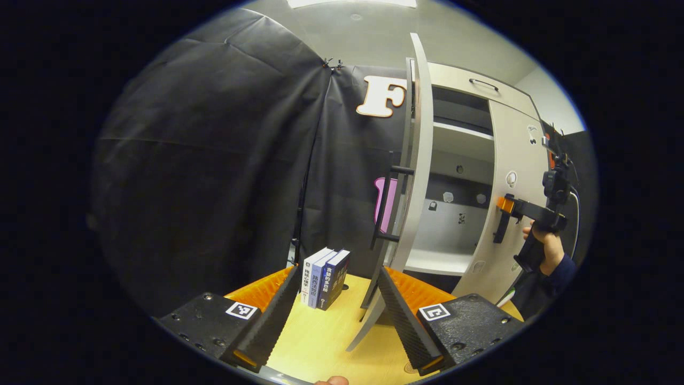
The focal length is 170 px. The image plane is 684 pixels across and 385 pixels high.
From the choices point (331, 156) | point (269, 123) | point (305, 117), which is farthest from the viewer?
point (331, 156)

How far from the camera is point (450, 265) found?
0.377 m

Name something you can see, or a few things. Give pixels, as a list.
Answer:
- wooden tabletop [326,343]

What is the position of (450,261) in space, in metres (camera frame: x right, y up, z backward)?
(0.334, -0.230, -0.410)

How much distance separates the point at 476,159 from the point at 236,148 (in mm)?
862

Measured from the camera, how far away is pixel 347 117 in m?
0.699

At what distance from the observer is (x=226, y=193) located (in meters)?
0.424

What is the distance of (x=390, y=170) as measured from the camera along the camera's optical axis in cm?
20.8

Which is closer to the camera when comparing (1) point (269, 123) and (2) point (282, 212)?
(1) point (269, 123)

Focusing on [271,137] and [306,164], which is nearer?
[271,137]

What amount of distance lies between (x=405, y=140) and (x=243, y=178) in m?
0.472

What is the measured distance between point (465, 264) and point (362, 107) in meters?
0.799

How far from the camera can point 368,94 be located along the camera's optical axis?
65.5 cm

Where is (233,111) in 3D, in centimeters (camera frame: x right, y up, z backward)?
(-29.9, 26.3, -34.9)

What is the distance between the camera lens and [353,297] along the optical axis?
2.207 ft

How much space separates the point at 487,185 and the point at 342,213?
0.656 m

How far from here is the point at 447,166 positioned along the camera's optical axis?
0.572m

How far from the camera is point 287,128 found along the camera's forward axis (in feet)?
1.801
